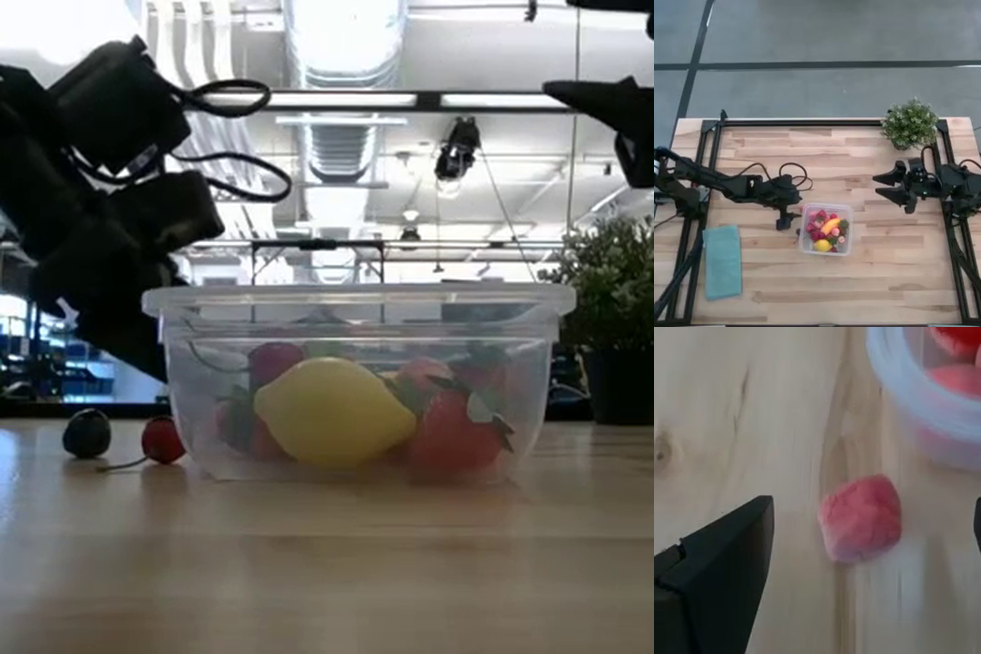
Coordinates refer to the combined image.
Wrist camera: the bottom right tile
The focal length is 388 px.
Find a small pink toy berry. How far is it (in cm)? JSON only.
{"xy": [860, 517], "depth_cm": 11.7}
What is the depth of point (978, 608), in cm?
12.9
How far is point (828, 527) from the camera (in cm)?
12.1
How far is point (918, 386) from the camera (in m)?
0.082
